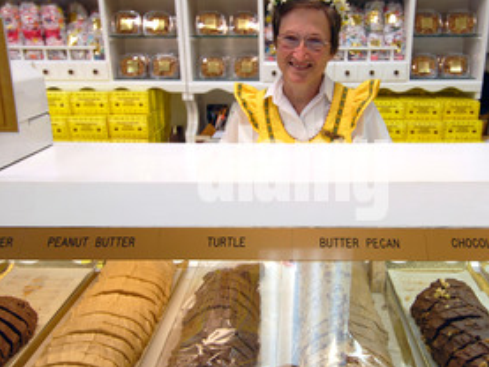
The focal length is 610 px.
Which one is farther, camera-wise: the eyeglasses or the dark chocolate fudge loaf at pixel (x=218, y=341)?
The eyeglasses.

Find how much deeper pixel (x=311, y=330) is than pixel (x=80, y=212) in this image. I need it in centimetres.
19.8 centimetres.

Check if pixel (x=325, y=318) is closer to camera than pixel (x=302, y=92).
Yes.

What's the depth of the peanut butter fudge block at pixel (x=105, y=336) in this frame? I need it in centimetres.
94.3 centimetres.

